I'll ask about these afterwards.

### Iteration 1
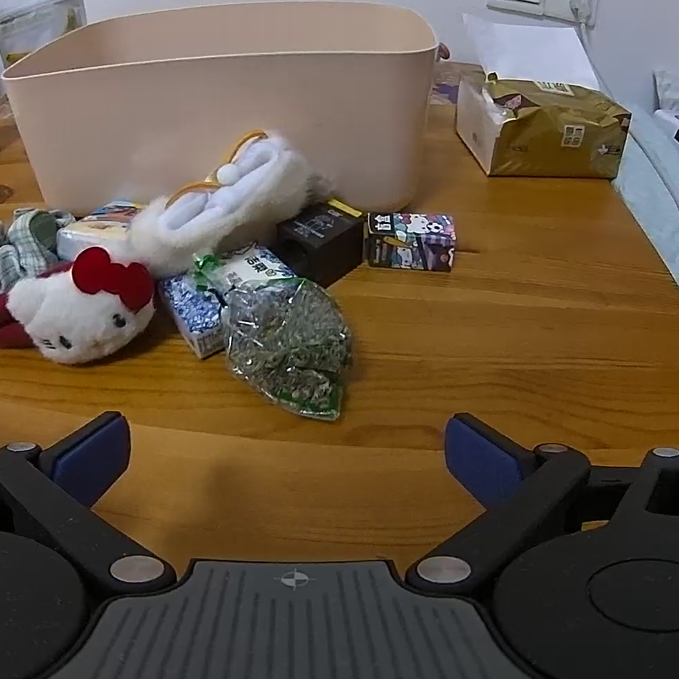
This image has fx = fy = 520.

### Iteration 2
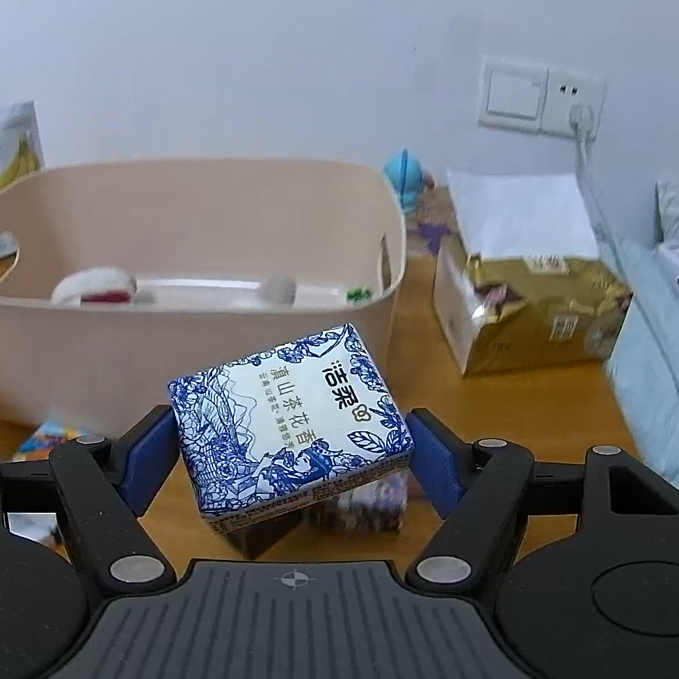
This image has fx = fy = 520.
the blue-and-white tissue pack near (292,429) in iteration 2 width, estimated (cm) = 5
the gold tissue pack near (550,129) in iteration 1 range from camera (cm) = 36
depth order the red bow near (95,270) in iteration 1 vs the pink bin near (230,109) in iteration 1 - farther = pink bin
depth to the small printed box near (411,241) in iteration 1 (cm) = 29
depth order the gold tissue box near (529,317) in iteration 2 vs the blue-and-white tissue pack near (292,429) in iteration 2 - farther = gold tissue box
